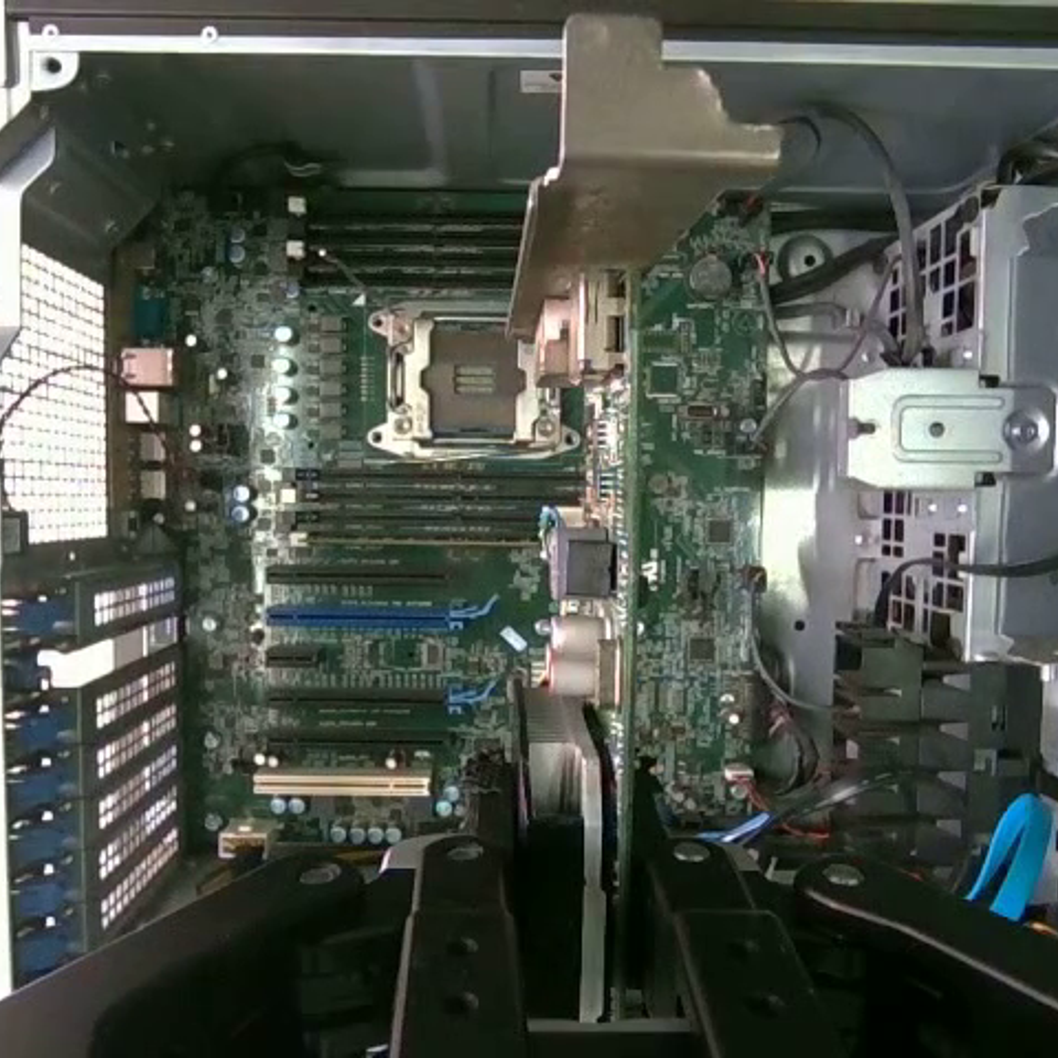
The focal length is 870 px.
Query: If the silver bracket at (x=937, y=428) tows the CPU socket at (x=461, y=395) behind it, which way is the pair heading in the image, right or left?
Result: right
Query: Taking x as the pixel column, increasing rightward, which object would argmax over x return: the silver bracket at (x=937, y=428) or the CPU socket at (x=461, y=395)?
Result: the silver bracket
